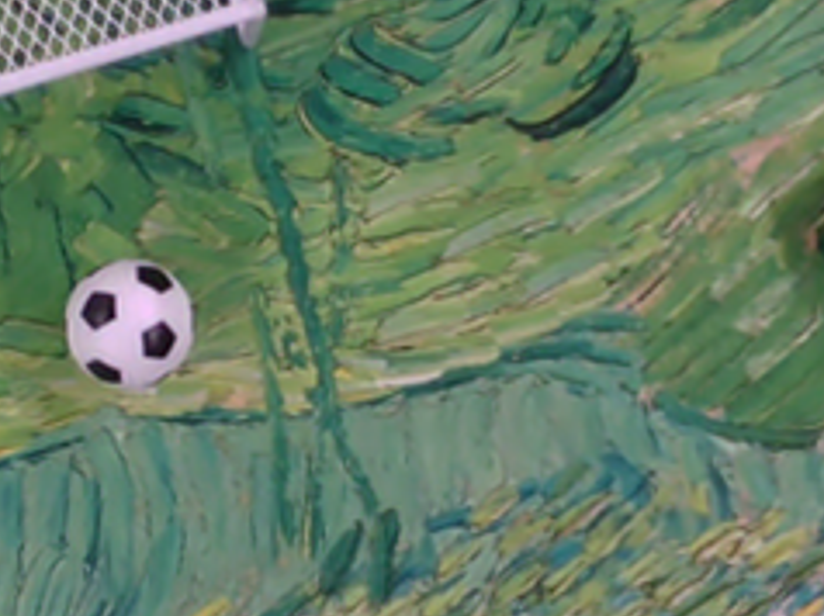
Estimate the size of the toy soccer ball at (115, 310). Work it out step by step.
Physical span ≈ 3.4 cm
Edges: (83, 279), (174, 369)
Span in the image = sqrt((174 - 83)^2 + (369 - 279)^2) = 128 px
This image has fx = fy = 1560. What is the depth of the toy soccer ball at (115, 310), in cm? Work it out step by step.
Depth = focal length * physical span / span in the image = 1560 * 3.4 / 128 = 41.4 cm
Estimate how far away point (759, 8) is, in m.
0.452
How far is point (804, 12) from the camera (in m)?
0.452
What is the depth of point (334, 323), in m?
0.450
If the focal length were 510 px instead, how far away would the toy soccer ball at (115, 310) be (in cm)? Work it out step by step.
Depth = focal length * physical span / span in the image = 510 * 3.4 / 128 = 13.5 cm
